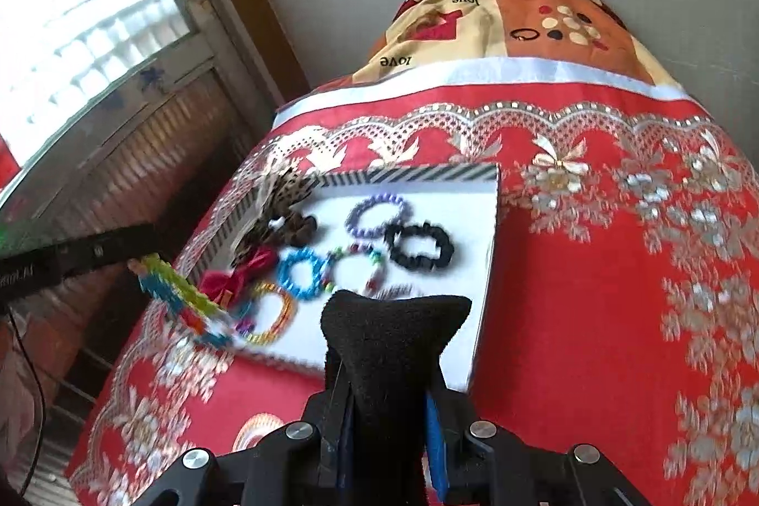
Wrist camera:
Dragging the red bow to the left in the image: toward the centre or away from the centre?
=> away from the centre
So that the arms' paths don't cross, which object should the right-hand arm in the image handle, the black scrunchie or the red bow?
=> the black scrunchie
